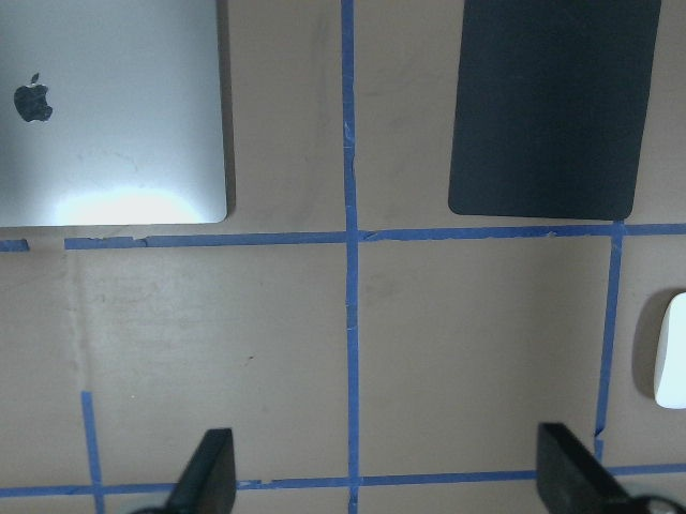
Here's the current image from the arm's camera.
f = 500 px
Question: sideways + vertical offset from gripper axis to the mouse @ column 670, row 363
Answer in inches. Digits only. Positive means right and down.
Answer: (11.5, 3.0)

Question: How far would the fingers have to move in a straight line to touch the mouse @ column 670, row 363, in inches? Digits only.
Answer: 16.7

